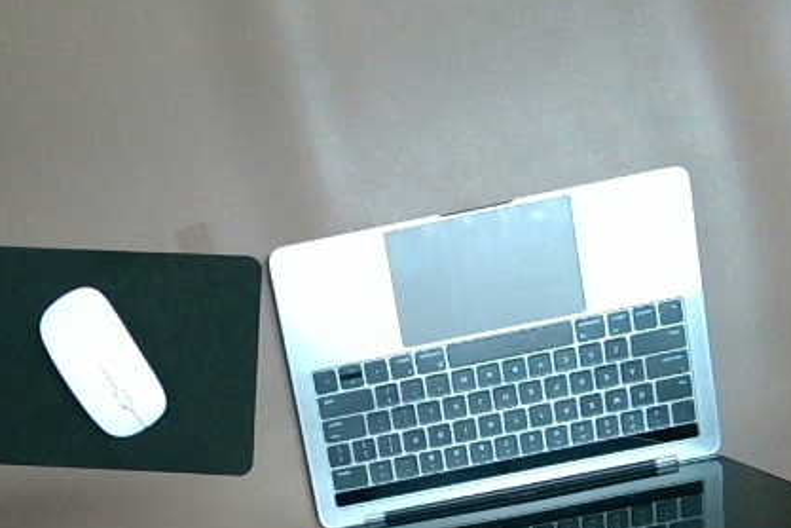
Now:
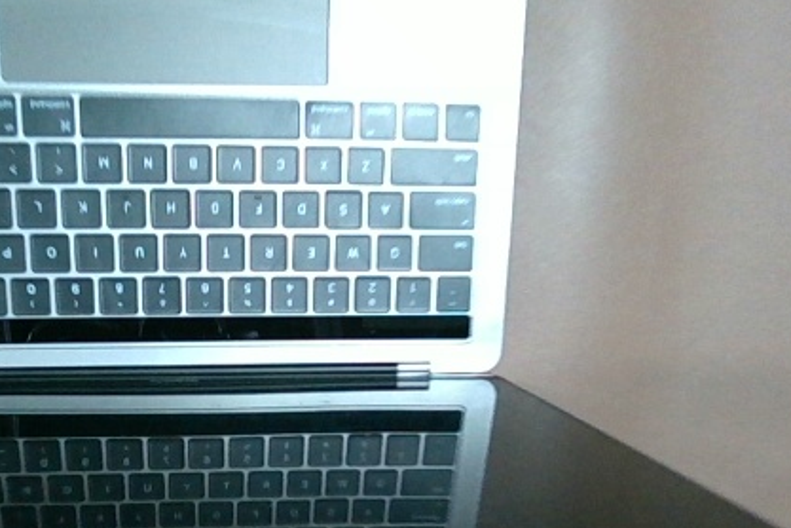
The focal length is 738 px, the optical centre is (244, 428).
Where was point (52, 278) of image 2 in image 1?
[442, 449]
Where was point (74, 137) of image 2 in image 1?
[446, 369]
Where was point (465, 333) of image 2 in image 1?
[695, 433]
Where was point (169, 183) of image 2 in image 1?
[503, 383]
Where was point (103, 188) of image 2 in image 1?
[465, 394]
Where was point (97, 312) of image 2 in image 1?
[470, 463]
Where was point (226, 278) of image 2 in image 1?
[543, 429]
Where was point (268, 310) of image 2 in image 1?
[571, 443]
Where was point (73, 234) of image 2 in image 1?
[451, 422]
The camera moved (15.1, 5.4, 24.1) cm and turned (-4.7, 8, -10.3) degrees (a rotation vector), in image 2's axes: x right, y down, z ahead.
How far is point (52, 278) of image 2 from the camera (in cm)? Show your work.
Match in image 1: (442, 449)
Lens distortion: small
With the camera's turn undone = (442, 449) rotated by (4.7, -8, 10.3) degrees = (334, 414)
Disparity in x = 334 − 52 = 282 px
Pixels from centre = 334 − 244 = 90 px
Depth = (focal length × move right − pixels from centre × move ahead) ÷ disparity = (738 × 15.1 − 90 × 24.1) ÷ 282 = (11143.8 − 2169) ÷ 282 = 8974.8 ÷ 282 = 31.8 cm
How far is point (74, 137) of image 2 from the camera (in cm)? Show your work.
Match in image 1: (446, 369)
Lens distortion: small
With the camera's turn undone = (446, 369) rotated by (4.7, -8, 10.3) degrees = (353, 338)
Disparity in x = 353 − 74 = 279 px
Pixels from centre = 353 − 244 = 109 px
Depth = (focal length × move right − pixels from centre × move ahead) ÷ disparity = (738 × 15.1 − 109 × 24.1) ÷ 279 = (11143.8 − 2626.9) ÷ 279 = 8516.9 ÷ 279 = 30.5 cm
